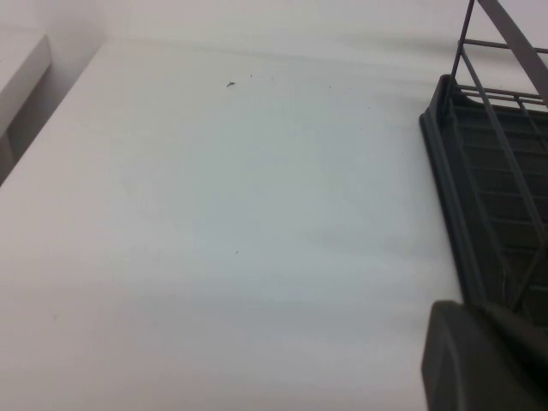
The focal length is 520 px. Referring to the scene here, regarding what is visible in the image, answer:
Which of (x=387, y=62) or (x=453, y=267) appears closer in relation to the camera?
(x=453, y=267)

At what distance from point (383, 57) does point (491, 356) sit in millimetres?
503

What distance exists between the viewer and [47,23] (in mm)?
540

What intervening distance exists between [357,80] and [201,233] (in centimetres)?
27.0

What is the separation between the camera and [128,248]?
333 millimetres

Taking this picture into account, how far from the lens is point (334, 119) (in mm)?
473

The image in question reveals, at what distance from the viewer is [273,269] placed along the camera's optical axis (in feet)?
1.071

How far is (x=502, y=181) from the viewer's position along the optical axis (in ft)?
1.310

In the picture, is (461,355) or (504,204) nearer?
(461,355)

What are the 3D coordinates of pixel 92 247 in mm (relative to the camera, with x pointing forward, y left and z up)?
(331, 113, -23)

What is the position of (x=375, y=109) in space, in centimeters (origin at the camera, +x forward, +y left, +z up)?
(49.0, -9.9, 9.8)

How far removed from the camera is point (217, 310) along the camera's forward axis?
304 millimetres

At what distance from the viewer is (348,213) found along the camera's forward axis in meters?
0.375

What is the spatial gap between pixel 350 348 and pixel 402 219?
0.122 metres

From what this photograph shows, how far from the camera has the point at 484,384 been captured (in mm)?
77

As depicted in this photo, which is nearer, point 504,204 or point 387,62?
point 504,204

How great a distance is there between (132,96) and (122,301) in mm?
240
